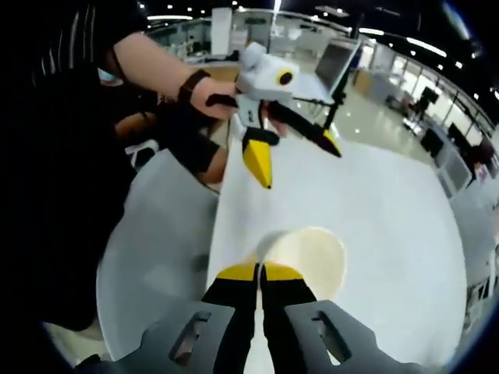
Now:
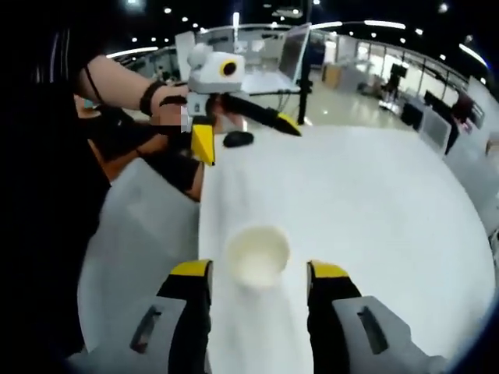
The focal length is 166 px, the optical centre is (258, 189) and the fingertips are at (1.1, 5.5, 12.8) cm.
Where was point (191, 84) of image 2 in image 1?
[241, 84]
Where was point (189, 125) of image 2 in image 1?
[241, 135]
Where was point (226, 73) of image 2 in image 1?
[281, 82]
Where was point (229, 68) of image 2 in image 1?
[285, 77]
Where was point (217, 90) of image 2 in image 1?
[269, 98]
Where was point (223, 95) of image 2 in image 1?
[273, 102]
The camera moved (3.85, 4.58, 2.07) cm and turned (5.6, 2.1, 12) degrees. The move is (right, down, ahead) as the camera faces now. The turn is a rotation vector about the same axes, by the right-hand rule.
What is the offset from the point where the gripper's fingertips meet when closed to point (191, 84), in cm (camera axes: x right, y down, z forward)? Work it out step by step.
In image 1: (241, 84)
Lens distortion: too large to triangulate
Depth ≈ 19.3 cm
Right of the camera ≈ -9.8 cm
Down from the camera ≈ -15.5 cm
Offset = (right, down, depth) - fingertips = (-9.8, -15.5, 19.3) - (1.1, 5.5, 12.8) = (-10.9, -21.0, 6.5) cm
Is that point where the fingertips would close? no
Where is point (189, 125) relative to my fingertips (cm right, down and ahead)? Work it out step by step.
In image 1: (241, 135)
Lens distortion: too large to triangulate
Depth ≈ 17.1 cm
Right of the camera ≈ -7.9 cm
Down from the camera ≈ -7.5 cm
Offset = (right, down, depth) - fingertips = (-7.9, -7.5, 17.1) - (1.1, 5.5, 12.8) = (-9.0, -13.0, 4.3) cm
Is that point where the fingertips would close? no
